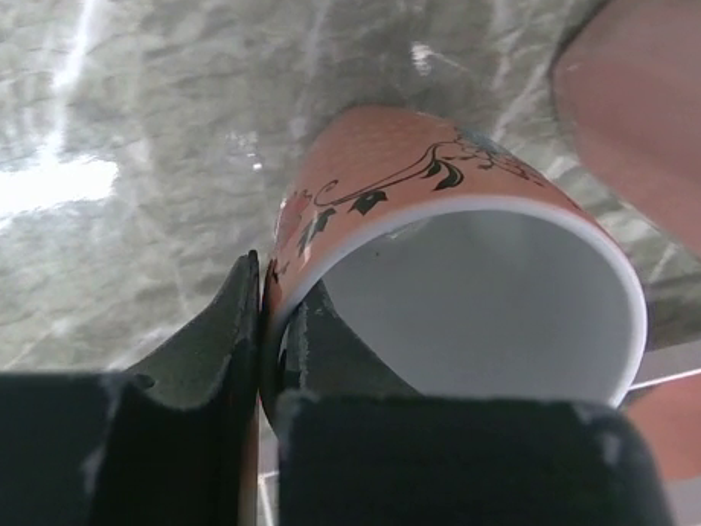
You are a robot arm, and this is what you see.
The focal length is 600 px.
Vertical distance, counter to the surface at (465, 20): 0 mm
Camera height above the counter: 195 mm
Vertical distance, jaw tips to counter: 69 mm
